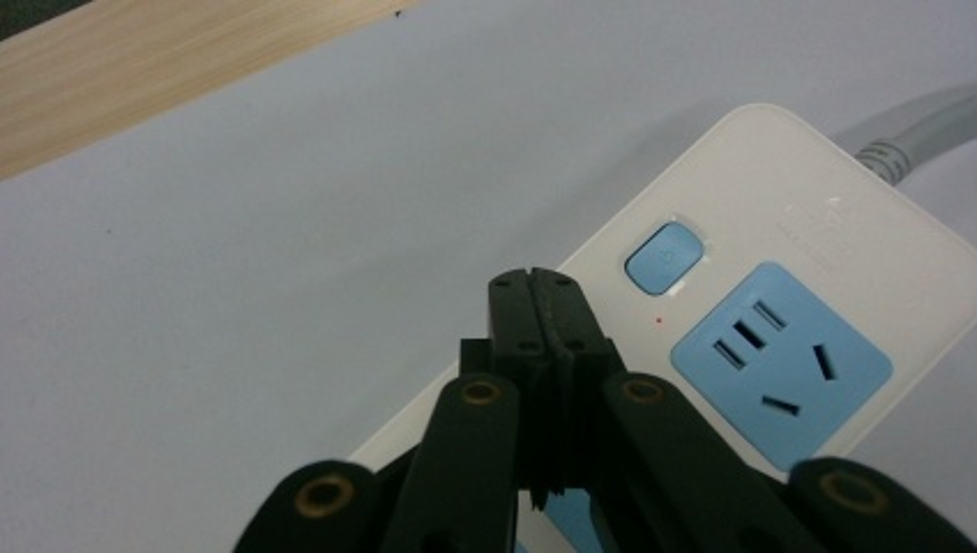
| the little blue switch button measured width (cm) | 1.2 |
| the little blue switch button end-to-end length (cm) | 1.8 |
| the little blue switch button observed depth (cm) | 11.7 |
